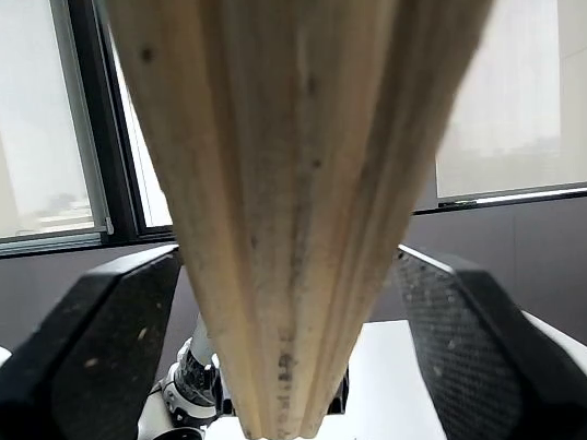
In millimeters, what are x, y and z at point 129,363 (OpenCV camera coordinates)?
(-37, 32, 74)

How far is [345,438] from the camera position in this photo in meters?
0.506

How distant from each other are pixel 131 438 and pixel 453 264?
0.083 meters

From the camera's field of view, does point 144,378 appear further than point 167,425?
No

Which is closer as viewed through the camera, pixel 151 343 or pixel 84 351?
pixel 84 351

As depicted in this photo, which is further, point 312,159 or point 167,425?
point 167,425

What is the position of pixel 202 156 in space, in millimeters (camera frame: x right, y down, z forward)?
(-13, -9, 50)

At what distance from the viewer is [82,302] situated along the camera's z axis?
64mm

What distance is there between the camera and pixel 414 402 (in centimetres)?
56.3

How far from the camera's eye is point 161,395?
370 millimetres

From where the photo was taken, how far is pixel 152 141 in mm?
48

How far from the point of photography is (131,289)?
0.075 metres

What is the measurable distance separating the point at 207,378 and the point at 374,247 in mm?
339

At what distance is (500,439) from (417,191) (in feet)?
0.143

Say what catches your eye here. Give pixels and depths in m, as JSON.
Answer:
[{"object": "ribbed wooden bar", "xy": [281, 171], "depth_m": 0.051}]

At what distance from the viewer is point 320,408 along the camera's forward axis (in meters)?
0.126

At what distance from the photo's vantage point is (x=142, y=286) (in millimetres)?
80

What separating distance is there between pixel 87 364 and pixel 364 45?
0.068 m
